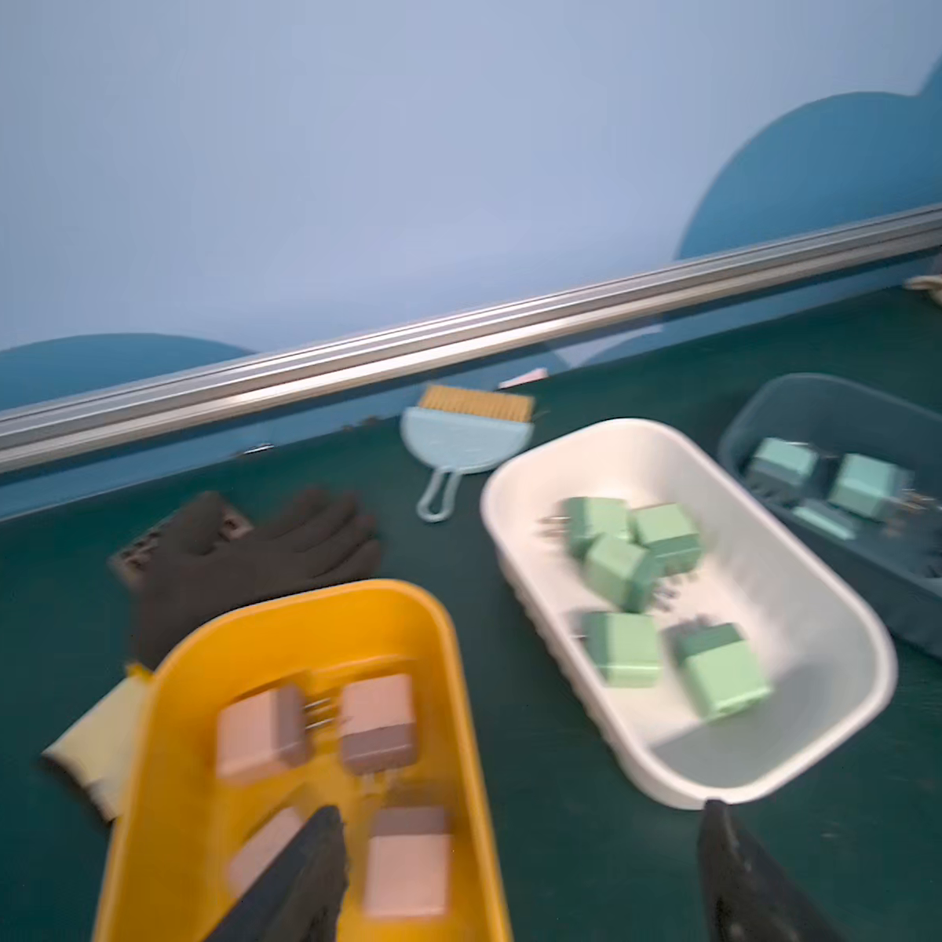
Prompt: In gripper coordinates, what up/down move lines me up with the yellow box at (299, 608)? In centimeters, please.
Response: 10.0 cm down.

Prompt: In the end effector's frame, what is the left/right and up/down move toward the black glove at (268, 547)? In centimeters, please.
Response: 18.2 cm left, 10.9 cm down.

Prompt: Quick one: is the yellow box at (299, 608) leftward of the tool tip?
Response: Yes.

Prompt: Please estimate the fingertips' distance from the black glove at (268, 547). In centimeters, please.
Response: Around 33.6 cm.

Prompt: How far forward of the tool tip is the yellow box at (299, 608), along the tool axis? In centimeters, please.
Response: Around 18.3 cm.

